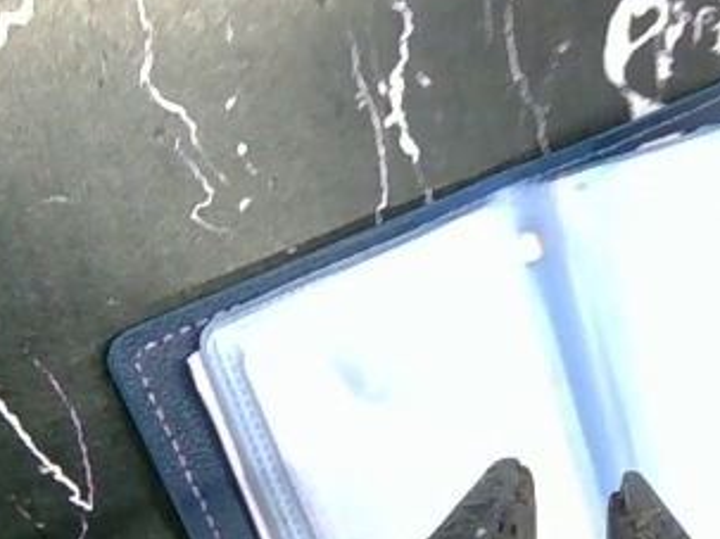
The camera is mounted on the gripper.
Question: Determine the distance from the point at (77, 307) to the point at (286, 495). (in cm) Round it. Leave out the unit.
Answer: 5

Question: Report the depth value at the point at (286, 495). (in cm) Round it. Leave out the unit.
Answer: 18

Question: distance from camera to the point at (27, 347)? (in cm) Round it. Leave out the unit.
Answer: 17

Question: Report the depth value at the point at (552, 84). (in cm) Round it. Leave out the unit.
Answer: 21

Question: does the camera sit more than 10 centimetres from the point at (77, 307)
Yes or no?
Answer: Yes

